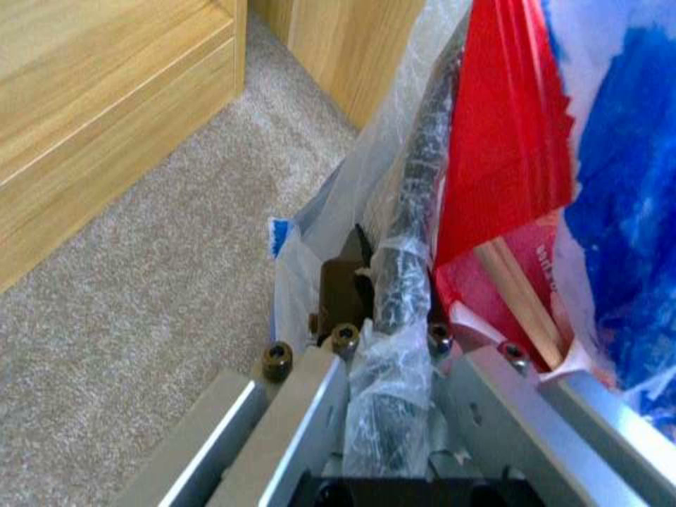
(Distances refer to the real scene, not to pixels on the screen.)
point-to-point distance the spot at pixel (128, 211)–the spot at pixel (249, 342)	6.5 in.
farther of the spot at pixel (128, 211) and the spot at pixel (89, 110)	The spot at pixel (128, 211).
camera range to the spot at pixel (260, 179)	16.3 in.
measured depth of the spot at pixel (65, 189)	11.8 in.
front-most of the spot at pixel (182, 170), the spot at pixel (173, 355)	The spot at pixel (173, 355).
